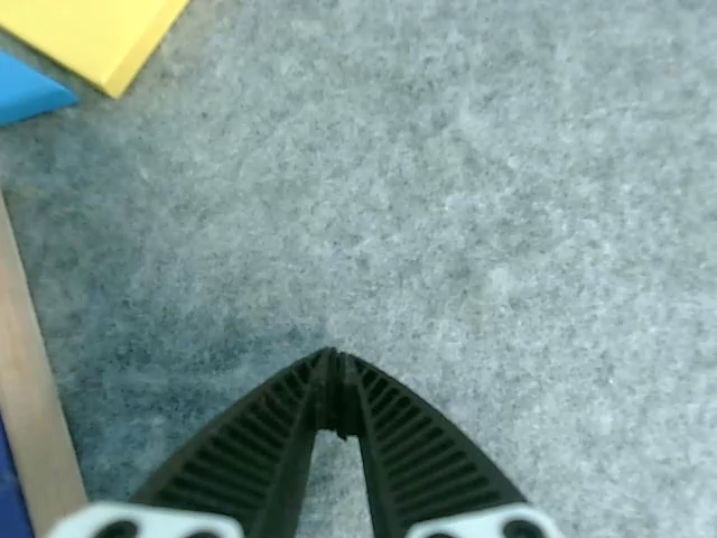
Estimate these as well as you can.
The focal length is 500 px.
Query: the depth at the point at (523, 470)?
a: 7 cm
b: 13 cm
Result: b: 13 cm
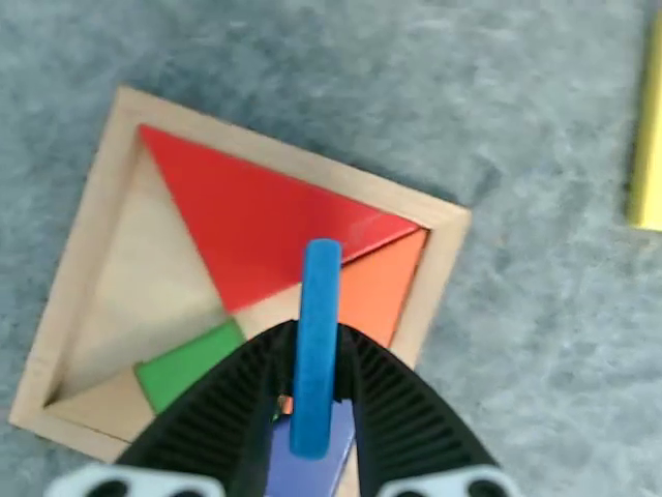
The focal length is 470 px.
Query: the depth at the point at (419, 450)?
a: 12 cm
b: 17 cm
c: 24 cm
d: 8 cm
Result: d: 8 cm
